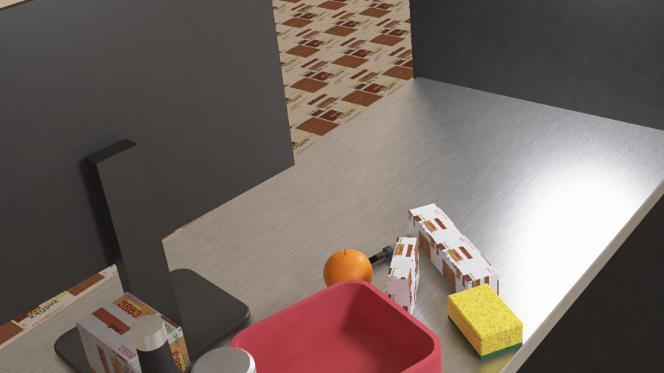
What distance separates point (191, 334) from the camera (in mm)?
1079

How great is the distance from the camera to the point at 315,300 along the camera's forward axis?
1.016m

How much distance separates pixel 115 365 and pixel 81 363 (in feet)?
0.787

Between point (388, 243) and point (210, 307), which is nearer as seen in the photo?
point (210, 307)

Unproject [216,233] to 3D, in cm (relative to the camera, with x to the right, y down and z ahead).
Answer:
(-18.0, 7.3, 129.5)

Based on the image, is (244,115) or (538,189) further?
(538,189)

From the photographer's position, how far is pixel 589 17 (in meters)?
1.423

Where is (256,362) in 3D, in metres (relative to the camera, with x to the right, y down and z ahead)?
(-0.090, 0.210, 1.000)

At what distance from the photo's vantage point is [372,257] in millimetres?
1179

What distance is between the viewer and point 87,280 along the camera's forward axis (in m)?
2.819

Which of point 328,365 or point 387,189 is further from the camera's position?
point 387,189

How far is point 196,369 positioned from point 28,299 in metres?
0.234

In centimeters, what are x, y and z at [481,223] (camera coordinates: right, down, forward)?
(22.3, 5.5, 124.7)

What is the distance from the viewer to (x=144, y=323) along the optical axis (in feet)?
2.478

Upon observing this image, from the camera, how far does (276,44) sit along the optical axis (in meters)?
1.093

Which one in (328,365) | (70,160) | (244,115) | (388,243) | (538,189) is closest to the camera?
(70,160)

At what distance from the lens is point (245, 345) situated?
0.977 m

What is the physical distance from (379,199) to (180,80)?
0.443m

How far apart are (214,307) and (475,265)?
35.1 cm

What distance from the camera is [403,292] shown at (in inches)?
41.13

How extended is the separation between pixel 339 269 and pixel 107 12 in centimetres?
43.2

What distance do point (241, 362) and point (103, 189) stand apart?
25.7 centimetres

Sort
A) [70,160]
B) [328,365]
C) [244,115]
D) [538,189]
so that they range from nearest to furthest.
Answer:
[70,160], [328,365], [244,115], [538,189]
